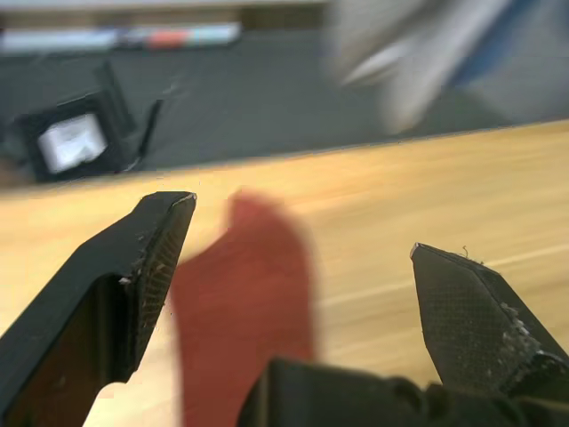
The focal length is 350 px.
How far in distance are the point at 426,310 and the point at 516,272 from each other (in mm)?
181

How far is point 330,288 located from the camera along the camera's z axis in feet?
0.77

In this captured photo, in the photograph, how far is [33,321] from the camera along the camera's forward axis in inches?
2.21

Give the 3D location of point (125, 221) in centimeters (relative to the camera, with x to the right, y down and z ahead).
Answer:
(-3.4, 0.2, 7.5)

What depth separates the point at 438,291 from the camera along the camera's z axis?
90mm

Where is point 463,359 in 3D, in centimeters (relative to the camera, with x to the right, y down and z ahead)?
(4.0, 3.2, 7.6)

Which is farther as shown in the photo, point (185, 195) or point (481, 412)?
point (185, 195)

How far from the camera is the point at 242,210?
0.826ft

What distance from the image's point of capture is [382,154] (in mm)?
265

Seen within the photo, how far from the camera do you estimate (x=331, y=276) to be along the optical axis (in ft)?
0.78

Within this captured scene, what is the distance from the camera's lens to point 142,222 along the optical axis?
0.07m

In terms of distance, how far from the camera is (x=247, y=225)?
0.801 ft

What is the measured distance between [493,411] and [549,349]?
0.057 ft

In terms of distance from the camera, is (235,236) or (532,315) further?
(235,236)

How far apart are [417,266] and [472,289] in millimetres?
24

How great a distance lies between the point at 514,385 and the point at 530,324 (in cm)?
1.2

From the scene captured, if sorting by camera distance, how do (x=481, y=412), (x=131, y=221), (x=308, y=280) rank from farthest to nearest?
1. (x=308, y=280)
2. (x=131, y=221)
3. (x=481, y=412)

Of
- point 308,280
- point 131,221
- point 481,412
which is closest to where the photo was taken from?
point 481,412

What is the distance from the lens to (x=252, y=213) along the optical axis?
250 mm

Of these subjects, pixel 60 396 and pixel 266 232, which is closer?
pixel 60 396

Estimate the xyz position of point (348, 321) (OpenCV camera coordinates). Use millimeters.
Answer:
(43, 70, 228)

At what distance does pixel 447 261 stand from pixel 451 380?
28 millimetres

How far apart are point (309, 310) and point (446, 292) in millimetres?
149
